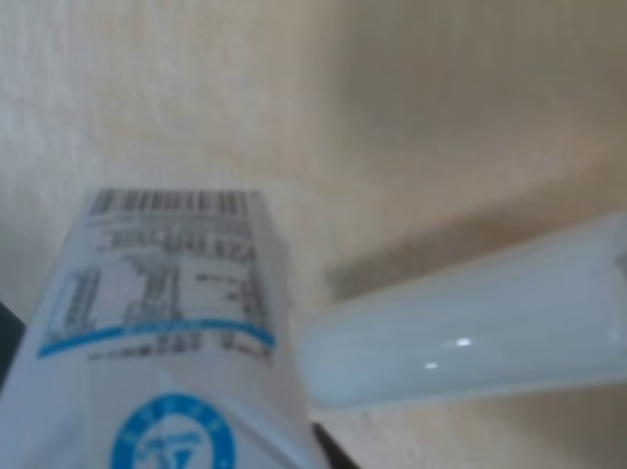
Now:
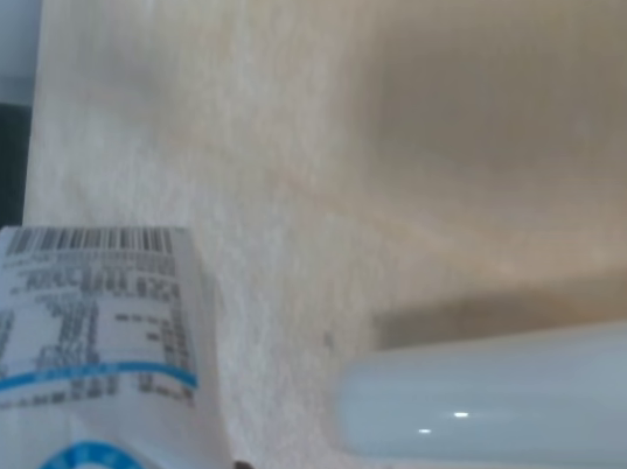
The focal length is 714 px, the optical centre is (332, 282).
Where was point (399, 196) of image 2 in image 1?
[280, 202]
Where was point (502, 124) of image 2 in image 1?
[356, 117]
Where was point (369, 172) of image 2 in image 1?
[249, 184]
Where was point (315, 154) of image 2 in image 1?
[197, 176]
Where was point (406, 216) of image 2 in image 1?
[290, 220]
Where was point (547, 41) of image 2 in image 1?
[378, 34]
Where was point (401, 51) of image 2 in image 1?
[254, 65]
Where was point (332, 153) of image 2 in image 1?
[211, 172]
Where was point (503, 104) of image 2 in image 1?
[353, 99]
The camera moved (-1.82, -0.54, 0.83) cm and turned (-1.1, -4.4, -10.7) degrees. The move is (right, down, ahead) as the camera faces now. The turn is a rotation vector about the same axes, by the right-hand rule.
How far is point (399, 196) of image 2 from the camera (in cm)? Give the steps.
Same point in image 1: (280, 202)
Lens distortion: small
Without the rotation = (280, 202) rotated by (1.1, 4.4, 10.7) degrees = (352, 185)
Disparity in x = 352 − 399 = -47 px
Pixels from centre = 352 − 332 = 20 px
Depth = (focal length × move right − pixels from centre × move ahead) / disparity = (714 × (-1.82) − 20 × 0.83) / (-47) = (-1299.48 − 16.6) / (-47) = -1316.08 / (-47) = 28.0 cm
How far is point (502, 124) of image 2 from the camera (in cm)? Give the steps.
Same point in image 1: (356, 117)
Lens distortion: small
Without the rotation = (356, 117) rotated by (1.1, 4.4, 10.7) degrees = (443, 114)
Disparity in x = 443 − 502 = -59 px
Pixels from centre = 443 − 332 = 111 px
Depth = (focal length × move right − pixels from centre × move ahead) / disparity = (714 × (-1.82) − 111 × 0.83) / (-59) = (-1299.48 − 92.13) / (-59) = -1391.61 / (-59) = 23.6 cm
